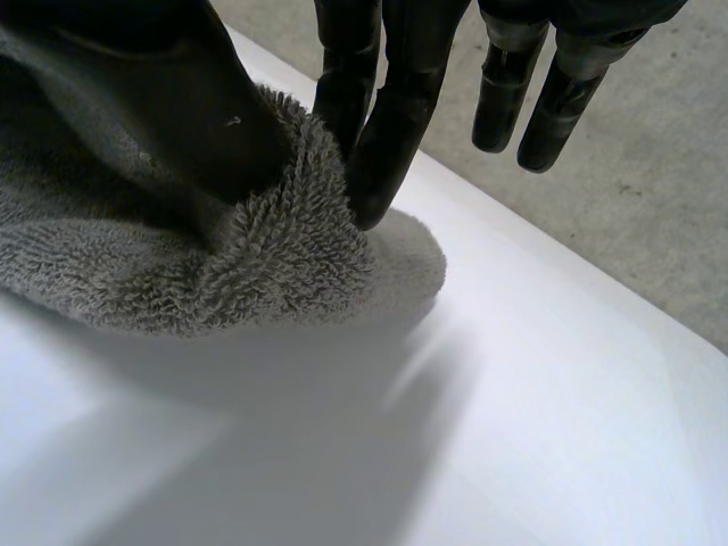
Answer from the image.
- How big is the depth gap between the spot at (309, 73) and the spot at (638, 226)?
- about 17.6 centimeters
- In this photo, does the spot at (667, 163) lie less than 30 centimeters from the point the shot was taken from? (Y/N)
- N
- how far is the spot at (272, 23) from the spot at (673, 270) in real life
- about 75.0 centimeters
